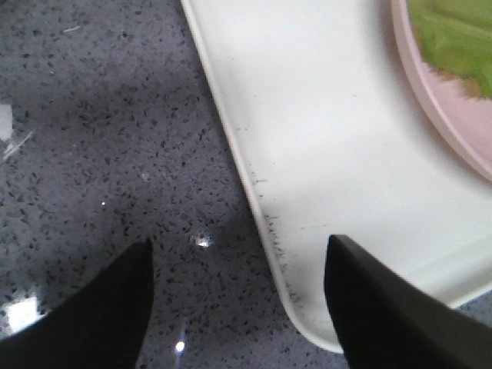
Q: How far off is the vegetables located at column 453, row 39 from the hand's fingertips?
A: 0.156 m.
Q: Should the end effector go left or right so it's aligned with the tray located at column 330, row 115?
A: Right.
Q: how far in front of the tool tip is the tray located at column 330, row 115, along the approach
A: 0.076 m.
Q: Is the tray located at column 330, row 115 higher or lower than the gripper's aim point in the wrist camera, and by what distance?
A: Up 0.028 m.
